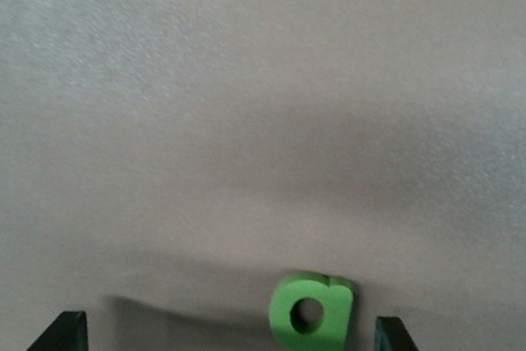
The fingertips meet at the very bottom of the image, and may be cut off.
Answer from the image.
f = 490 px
Operator: the depth at the green letter at (322, 339) in inches? Format: JSON
Robot: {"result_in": 5.9}
Operator: Before grasping the green letter at (322, 339), should you move the gripper right? Format: JSON
Robot: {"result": true}
Operator: How far above or below the gripper's pointing line does the green letter at (322, 339) sit in the in-hand camera in inches? Format: JSON Positive means down.
Robot: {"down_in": -0.3}
